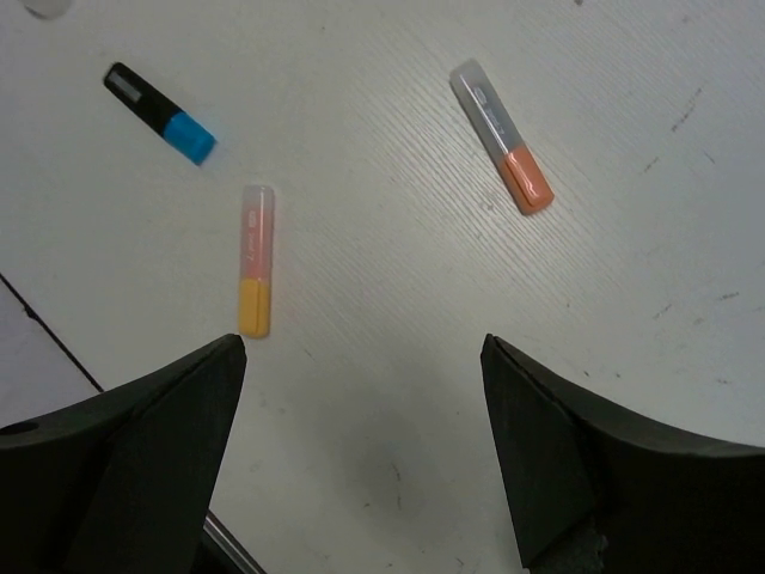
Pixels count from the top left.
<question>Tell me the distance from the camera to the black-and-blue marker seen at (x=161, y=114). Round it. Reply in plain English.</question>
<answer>36 cm or so.</answer>
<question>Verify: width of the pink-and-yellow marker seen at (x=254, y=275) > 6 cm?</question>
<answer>no</answer>
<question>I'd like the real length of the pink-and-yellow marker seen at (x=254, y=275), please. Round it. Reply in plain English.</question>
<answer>I'd guess 12 cm.</answer>
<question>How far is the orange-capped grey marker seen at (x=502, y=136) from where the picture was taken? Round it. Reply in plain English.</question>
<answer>Close to 33 cm.</answer>
